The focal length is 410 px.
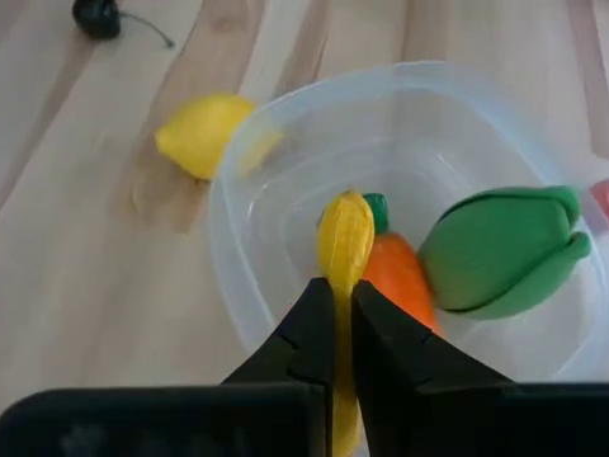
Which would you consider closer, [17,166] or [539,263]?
[539,263]

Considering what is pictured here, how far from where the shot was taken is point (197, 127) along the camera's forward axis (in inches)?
7.47

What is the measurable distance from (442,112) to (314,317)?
0.193 meters

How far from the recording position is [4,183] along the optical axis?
20.1 cm

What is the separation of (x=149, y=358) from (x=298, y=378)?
0.466ft

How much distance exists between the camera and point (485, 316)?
0.519ft

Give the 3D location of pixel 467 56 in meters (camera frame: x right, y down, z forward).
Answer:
(0.119, -0.126, 0.298)

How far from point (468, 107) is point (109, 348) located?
0.709 ft

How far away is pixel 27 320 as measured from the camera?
0.179 m

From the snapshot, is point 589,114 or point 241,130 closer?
point 241,130

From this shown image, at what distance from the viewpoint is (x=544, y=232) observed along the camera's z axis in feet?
0.445

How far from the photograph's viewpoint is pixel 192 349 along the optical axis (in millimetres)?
185

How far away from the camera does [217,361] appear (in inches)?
7.30

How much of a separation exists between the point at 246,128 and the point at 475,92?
13.0cm

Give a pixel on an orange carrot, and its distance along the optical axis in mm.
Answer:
(395, 282), 171 mm

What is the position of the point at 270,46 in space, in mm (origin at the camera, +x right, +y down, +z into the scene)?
(-22, -118, 268)

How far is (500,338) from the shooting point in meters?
0.213

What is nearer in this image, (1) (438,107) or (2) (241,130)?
(2) (241,130)
